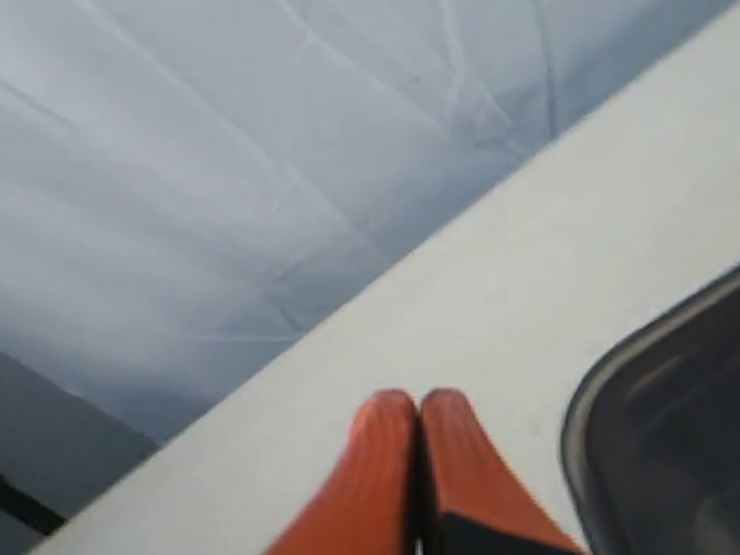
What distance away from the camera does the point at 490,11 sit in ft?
1.96

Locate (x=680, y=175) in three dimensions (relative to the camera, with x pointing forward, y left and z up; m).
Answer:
(0.474, -0.192, 0.063)

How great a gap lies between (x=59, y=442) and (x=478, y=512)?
2.555 feet

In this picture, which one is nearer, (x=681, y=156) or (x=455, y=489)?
(x=455, y=489)

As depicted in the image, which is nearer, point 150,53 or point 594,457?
point 594,457

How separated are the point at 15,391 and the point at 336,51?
43.1cm

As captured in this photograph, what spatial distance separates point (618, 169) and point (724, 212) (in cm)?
10.4

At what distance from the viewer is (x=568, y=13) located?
60.3cm

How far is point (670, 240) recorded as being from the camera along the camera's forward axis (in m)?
0.44

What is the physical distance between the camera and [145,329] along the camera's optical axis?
72.3 cm

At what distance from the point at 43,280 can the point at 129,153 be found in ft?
0.47

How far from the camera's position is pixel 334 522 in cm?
8.1

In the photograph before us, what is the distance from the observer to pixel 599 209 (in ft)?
1.66

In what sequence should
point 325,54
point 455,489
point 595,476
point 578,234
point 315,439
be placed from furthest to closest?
point 325,54
point 315,439
point 578,234
point 595,476
point 455,489

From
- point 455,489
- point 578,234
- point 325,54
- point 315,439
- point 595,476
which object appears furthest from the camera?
point 325,54

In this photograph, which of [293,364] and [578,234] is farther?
[293,364]

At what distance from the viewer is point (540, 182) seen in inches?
22.67

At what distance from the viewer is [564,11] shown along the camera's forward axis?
23.70 inches

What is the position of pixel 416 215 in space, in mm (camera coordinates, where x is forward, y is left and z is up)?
(688, -41, 55)

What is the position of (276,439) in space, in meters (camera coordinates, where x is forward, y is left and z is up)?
(0.580, 0.068, -0.118)

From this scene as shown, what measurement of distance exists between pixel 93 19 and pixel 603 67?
1.296 feet

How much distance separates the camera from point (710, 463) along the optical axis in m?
0.30

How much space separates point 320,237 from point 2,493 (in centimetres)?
38.8
